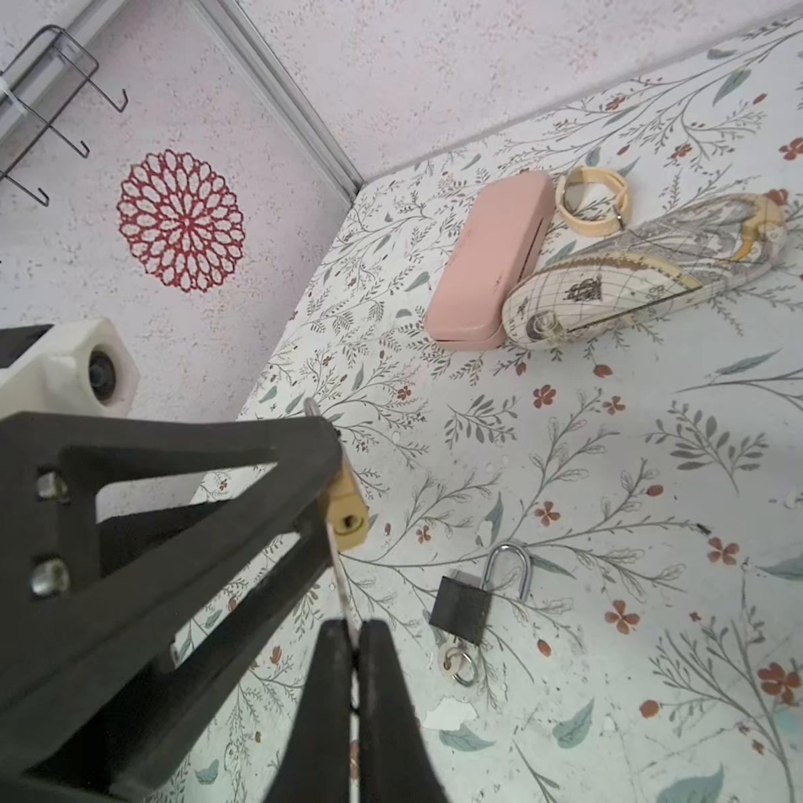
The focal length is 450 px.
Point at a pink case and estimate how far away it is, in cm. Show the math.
Location: (496, 252)
Edges: (456, 349), (526, 171)
Size in the image = √((526 − 456)² + (349 − 171)²) = 191 px
Real size ≈ 16.7 cm
Distance = focal length × real size / size in the image = 450 × 16.7 / 191 = 39.3 cm
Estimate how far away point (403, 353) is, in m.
0.44
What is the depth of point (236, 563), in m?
0.10
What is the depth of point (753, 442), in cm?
22.5
